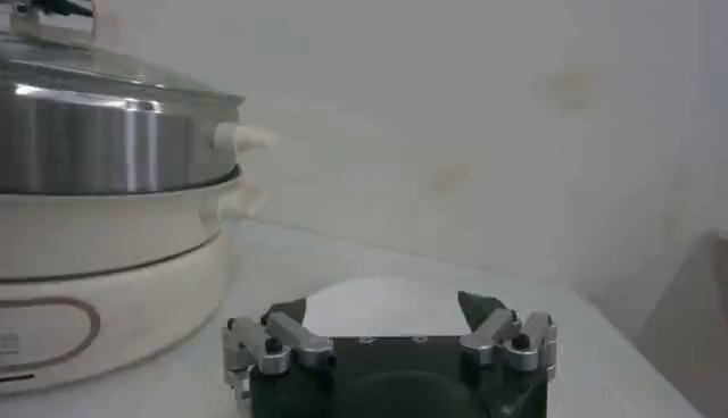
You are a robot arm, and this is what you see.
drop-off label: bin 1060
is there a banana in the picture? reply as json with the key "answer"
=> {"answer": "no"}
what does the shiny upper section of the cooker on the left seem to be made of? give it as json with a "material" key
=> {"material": "metal"}
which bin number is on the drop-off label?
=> bin 1060
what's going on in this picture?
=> a dark gripper with silver metal joints is over a white surface, with a cream and silver electric cooker on the left and a pale, stained wall behind.
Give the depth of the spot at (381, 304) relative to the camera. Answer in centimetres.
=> 44.5
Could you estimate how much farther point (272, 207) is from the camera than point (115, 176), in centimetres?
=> 42.6
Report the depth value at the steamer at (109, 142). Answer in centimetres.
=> 22.9
